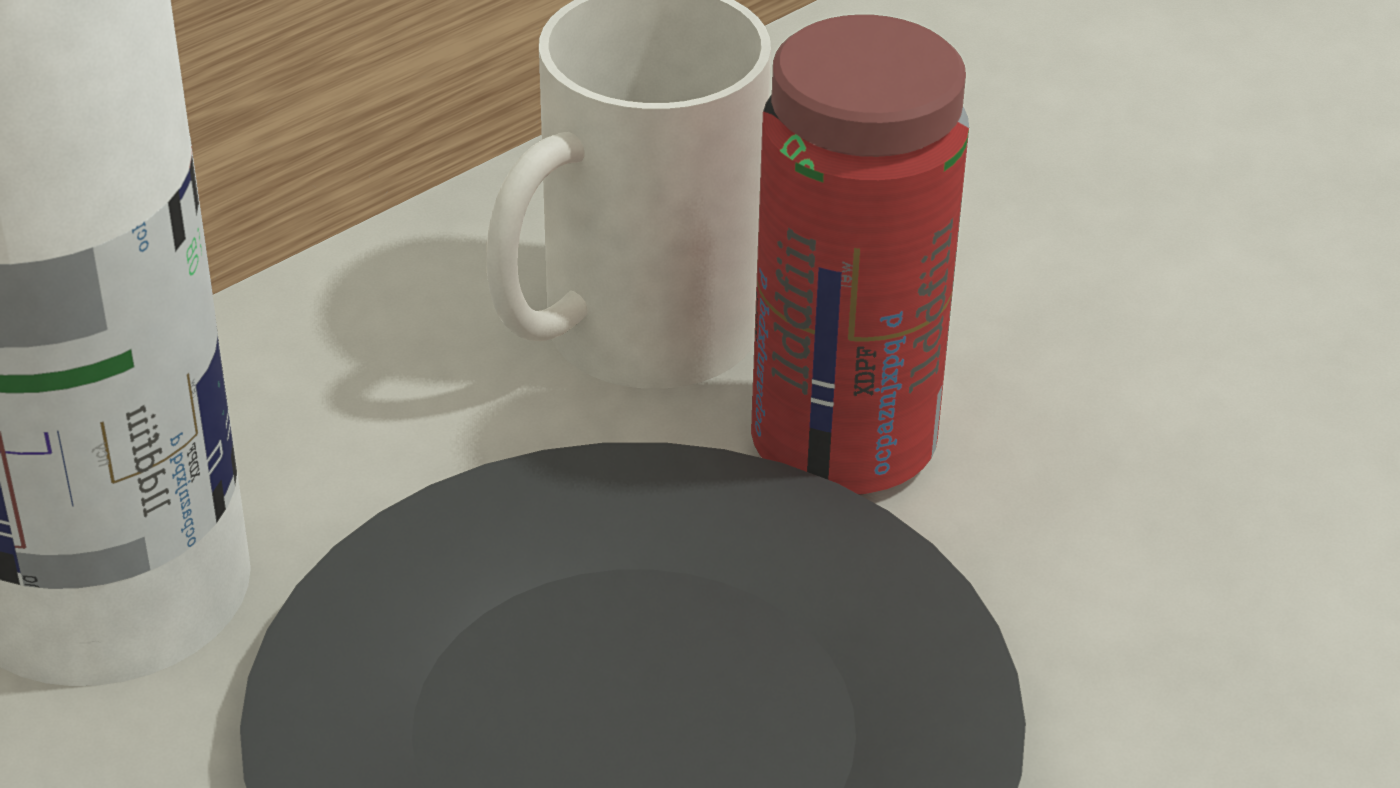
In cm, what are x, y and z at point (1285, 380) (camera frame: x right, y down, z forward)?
(19.8, -0.5, 84.8)

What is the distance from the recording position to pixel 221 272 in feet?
6.313

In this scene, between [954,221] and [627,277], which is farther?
[627,277]

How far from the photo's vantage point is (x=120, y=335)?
0.660m

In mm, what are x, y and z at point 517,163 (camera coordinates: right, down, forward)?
(-56, -71, 775)

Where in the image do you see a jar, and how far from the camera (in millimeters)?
[857,248], 730 millimeters

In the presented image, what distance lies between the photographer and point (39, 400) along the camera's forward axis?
0.663 metres

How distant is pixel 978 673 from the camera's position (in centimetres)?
72.5

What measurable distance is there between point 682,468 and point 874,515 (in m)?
0.063

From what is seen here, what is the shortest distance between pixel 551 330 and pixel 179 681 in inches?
6.65

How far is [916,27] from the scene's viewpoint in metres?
0.738

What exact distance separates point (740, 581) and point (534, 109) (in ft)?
4.515

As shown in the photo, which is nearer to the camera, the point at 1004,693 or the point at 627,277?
the point at 1004,693

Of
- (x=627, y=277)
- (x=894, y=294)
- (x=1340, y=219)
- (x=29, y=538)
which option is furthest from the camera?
(x=1340, y=219)

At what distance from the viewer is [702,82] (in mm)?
840

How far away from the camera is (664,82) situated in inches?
33.23

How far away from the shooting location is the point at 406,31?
86.16 inches

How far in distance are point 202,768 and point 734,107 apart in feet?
0.840
